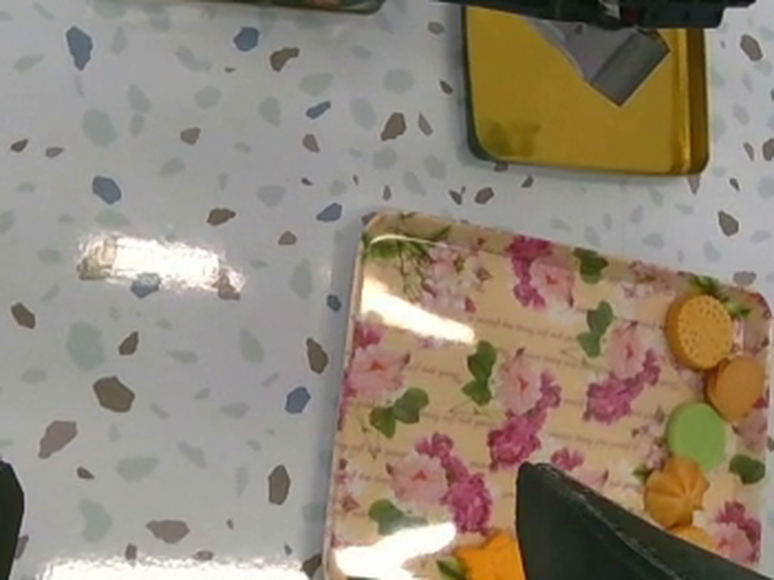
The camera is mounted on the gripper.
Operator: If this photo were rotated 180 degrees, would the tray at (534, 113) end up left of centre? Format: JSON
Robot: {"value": "yes"}
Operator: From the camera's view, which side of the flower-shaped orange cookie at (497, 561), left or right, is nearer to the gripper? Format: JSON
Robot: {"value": "left"}
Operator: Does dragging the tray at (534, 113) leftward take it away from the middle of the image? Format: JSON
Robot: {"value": "no"}
